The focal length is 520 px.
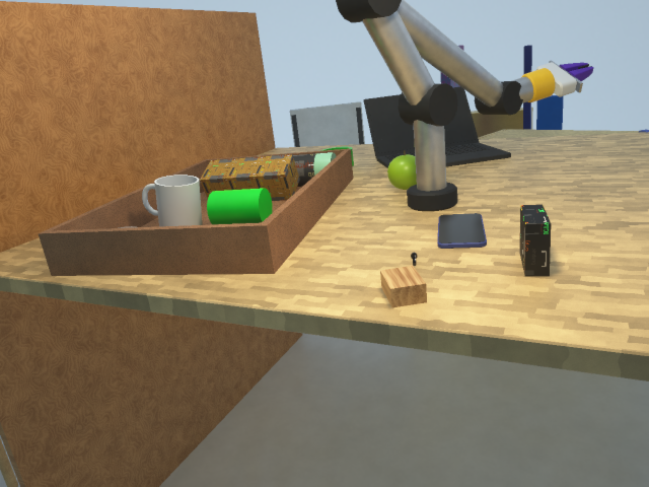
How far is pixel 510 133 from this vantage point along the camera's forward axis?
2133 millimetres

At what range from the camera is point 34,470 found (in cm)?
114.6

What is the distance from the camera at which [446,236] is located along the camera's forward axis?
80.3cm

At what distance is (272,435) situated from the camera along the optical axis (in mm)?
1645

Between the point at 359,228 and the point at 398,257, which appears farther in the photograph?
the point at 359,228

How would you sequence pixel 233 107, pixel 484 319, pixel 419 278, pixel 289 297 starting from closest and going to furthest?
pixel 484 319 → pixel 419 278 → pixel 289 297 → pixel 233 107

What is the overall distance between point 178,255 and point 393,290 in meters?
0.357

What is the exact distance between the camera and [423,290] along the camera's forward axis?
61.5 centimetres

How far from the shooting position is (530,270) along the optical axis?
651 millimetres

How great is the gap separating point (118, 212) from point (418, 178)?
587mm

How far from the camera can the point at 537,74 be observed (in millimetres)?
1162

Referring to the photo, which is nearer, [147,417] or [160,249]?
[160,249]

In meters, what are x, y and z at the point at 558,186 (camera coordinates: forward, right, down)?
(1.026, 0.462, -0.113)

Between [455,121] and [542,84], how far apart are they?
1.241ft

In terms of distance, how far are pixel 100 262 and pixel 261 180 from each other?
1.341 feet

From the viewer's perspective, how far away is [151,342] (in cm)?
144.3

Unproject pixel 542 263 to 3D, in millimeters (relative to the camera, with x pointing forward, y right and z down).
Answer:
(644, 270, 25)

